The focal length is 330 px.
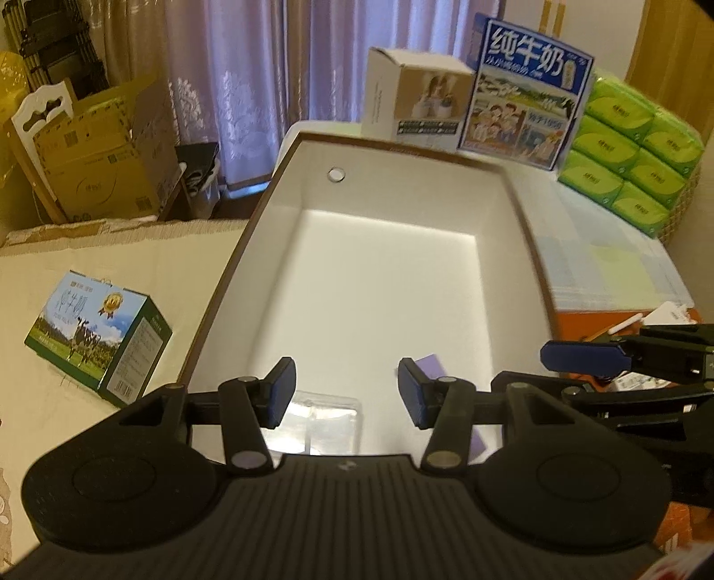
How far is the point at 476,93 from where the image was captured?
1.655 ft

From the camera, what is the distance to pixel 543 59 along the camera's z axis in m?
0.416

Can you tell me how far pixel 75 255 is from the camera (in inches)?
29.37

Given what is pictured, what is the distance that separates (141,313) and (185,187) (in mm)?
853

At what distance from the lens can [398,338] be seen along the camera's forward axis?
33.2cm

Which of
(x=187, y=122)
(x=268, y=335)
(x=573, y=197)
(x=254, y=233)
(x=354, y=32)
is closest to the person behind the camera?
(x=254, y=233)

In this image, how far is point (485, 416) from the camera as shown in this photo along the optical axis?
8.9cm

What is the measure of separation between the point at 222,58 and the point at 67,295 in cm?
121.2

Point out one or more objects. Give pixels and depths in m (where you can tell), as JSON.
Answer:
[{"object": "purple box", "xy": [430, 363]}, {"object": "blue milk box", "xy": [526, 89], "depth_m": 0.472}, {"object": "clear plastic case", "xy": [328, 417]}, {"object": "milk carton", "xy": [100, 330], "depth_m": 0.475}, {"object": "open white box", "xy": [384, 285], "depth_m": 0.375}, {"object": "bench", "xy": [616, 267], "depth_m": 0.425}]

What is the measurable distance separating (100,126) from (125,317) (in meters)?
0.607

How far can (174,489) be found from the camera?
0.153ft

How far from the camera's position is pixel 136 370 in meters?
0.509

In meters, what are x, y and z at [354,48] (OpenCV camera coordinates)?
(0.030, -0.996, 1.157)

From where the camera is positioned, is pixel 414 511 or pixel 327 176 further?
pixel 327 176

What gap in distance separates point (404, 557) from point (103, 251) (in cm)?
101.3

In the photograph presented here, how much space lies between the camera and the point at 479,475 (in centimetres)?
5.3

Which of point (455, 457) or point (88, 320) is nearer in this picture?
point (455, 457)

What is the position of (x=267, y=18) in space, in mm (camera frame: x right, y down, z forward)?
(-331, -1107, 1035)
